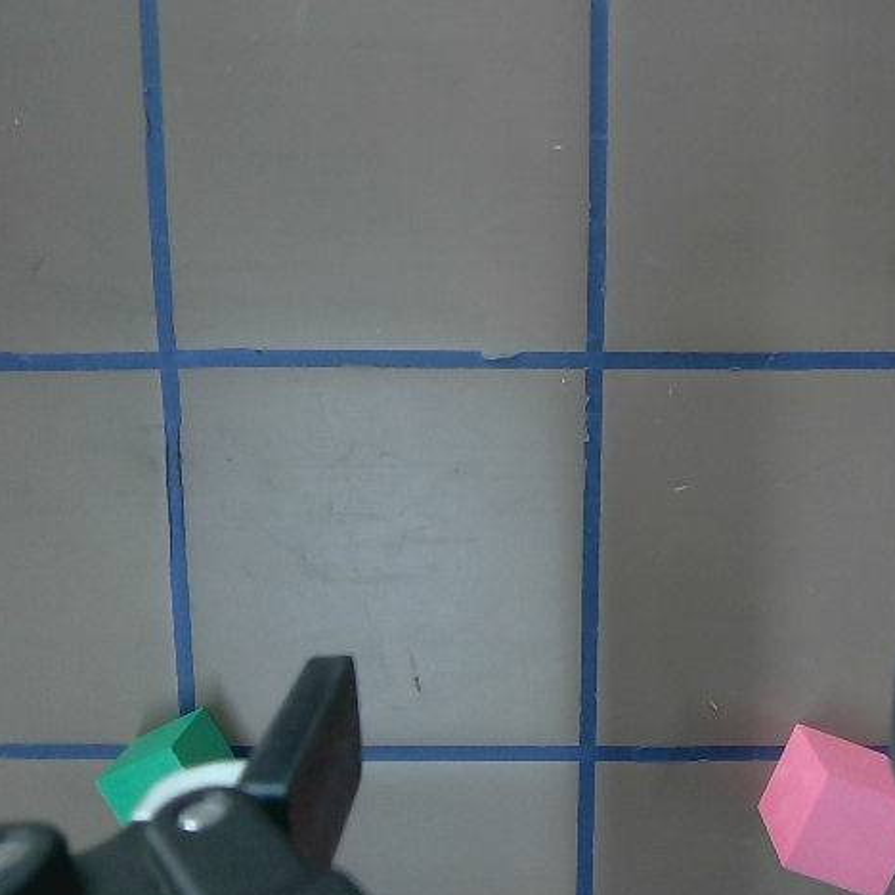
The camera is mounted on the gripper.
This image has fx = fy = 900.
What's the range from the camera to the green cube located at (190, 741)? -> ~19.7 in
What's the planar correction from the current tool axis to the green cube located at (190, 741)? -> 8.9 in left, 7.4 in down
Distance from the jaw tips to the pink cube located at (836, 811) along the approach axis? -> ~11.1 in
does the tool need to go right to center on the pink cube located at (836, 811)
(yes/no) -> yes
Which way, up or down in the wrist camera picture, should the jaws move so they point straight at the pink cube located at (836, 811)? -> down
